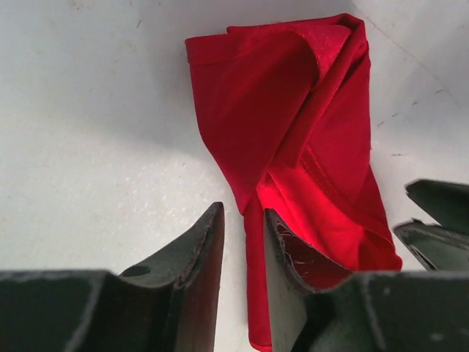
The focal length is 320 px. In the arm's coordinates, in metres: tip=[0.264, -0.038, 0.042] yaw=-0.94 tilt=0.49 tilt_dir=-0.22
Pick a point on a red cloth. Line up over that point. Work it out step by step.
Red cloth: pixel (279, 73)
Going straight down, the gripper lands at: (230, 195)
Offset right in the picture: about 0.018 m
Offset up in the picture: about 0.062 m
Picture right, in the arm's axes = (cos(yaw), sin(yaw)) = (cos(-0.94), sin(-0.94)) = (0.590, -0.808)
Picture up, in the arm's axes = (-sin(yaw), cos(yaw)) = (0.808, 0.590)
Move = offset right * picture right + offset up * picture up = 0.018 * (0.590, -0.808) + 0.062 * (0.808, 0.590) = (0.061, 0.022) m
Target = tip + move = (0.264, -0.038) + (0.061, 0.022) = (0.325, -0.016) m
Length of the move = sqrt(0.061^2 + 0.022^2) = 0.065 m
Lined up to begin with (within 0.02 m)? 0.065 >= 0.02, so no
